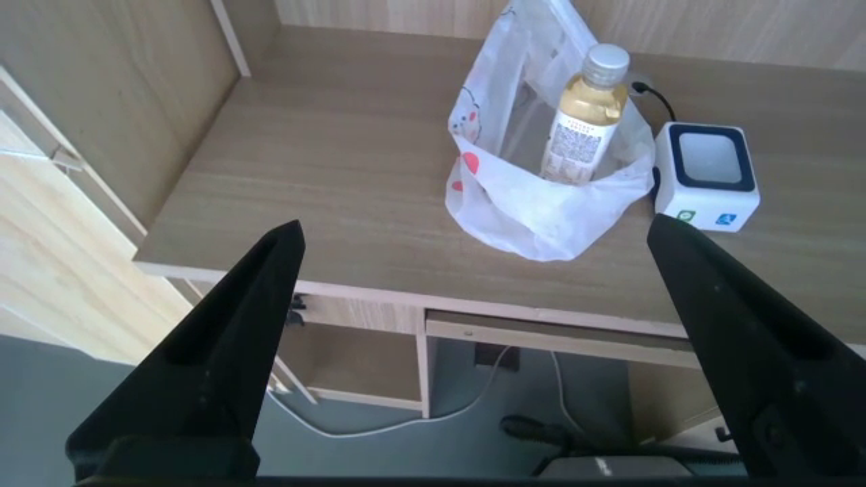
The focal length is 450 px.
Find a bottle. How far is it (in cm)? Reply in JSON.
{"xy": [593, 99], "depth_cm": 41.4}
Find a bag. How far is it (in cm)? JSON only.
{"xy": [539, 218], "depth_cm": 43.2}
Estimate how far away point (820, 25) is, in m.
0.631
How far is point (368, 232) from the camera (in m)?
0.496
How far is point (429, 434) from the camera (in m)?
1.038
